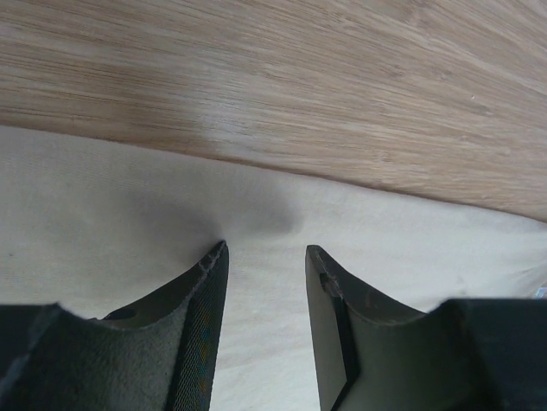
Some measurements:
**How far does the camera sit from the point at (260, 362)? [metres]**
approximately 0.210 metres

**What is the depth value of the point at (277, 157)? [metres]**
approximately 0.143 metres

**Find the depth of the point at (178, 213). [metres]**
approximately 0.132 metres

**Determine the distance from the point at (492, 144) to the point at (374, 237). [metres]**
approximately 0.104 metres

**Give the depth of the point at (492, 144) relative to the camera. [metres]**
approximately 0.222 metres

